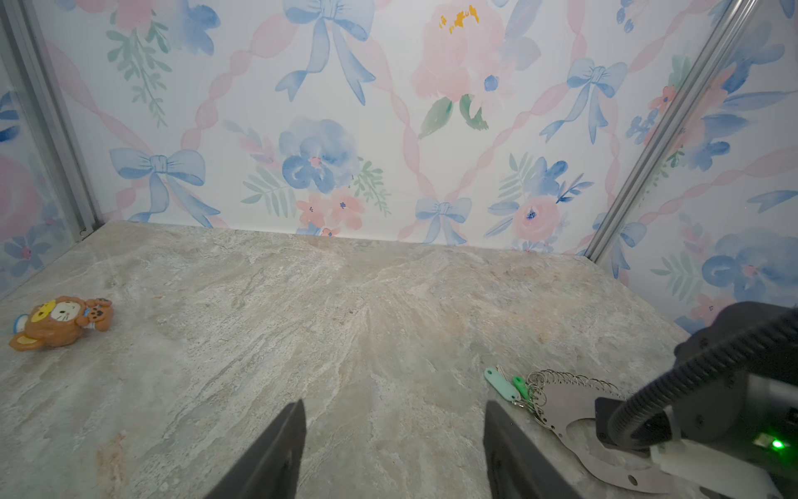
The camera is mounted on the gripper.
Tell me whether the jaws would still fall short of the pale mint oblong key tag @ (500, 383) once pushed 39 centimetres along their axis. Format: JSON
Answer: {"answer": false}
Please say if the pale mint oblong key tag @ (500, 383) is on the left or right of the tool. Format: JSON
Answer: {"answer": "right"}
